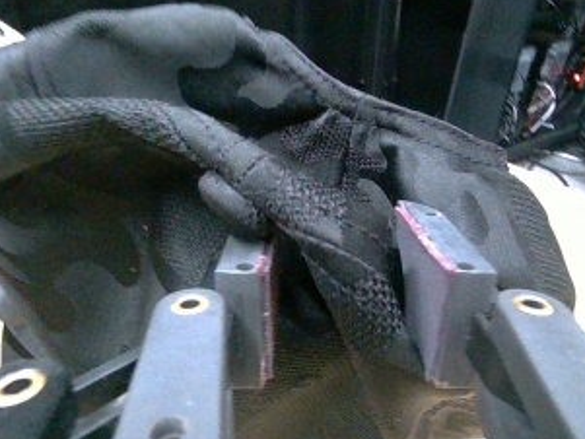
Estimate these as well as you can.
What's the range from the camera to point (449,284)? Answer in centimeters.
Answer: About 7.2 centimeters.
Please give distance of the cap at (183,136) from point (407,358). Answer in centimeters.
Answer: About 6.6 centimeters.
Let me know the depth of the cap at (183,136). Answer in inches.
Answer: About 3.6 inches.
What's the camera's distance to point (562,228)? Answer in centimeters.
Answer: About 38.3 centimeters.
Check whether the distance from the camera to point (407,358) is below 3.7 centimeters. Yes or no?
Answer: No.
